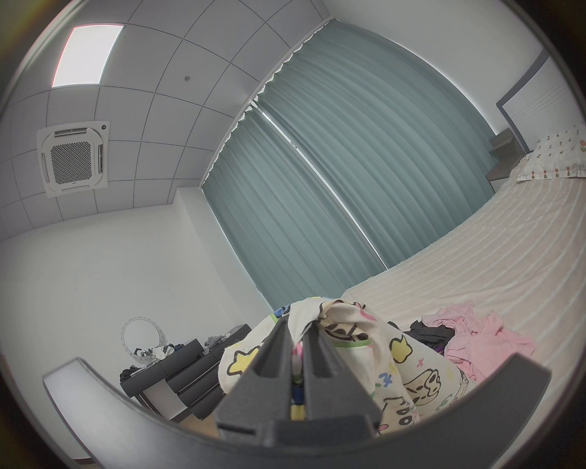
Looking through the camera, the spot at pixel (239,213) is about 2.17m away.
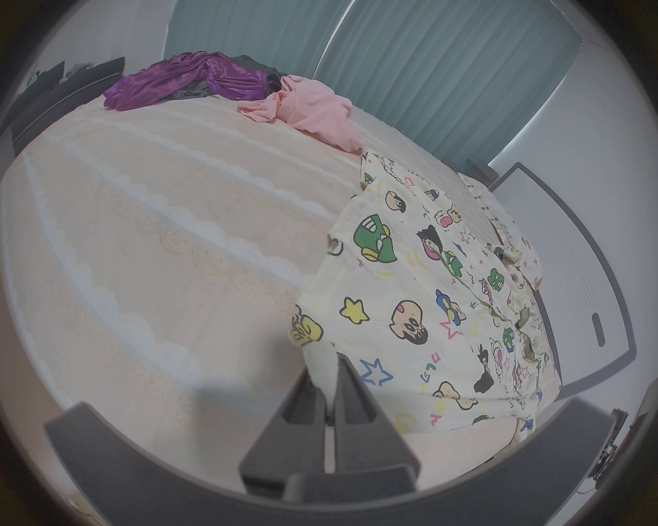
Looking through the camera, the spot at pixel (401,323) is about 0.13m away.
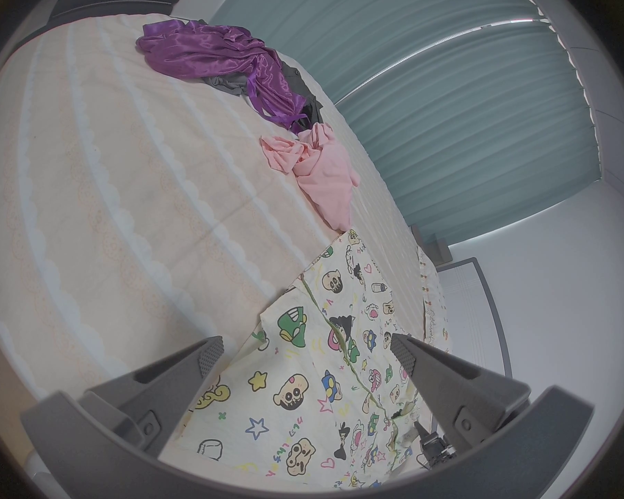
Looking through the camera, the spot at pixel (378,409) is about 0.27m away.
